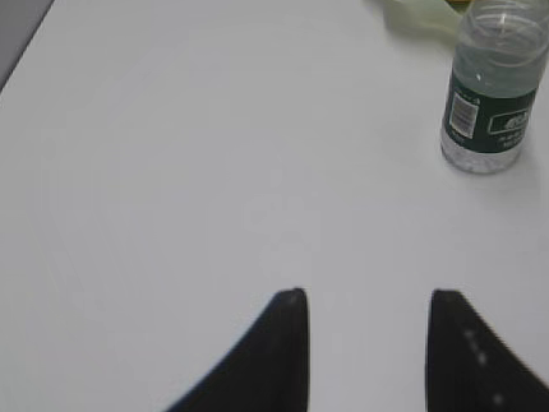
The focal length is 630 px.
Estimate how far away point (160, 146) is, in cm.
47.2
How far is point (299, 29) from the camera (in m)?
0.568
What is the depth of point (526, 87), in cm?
39.8
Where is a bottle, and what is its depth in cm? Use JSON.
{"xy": [507, 27], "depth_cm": 37.0}
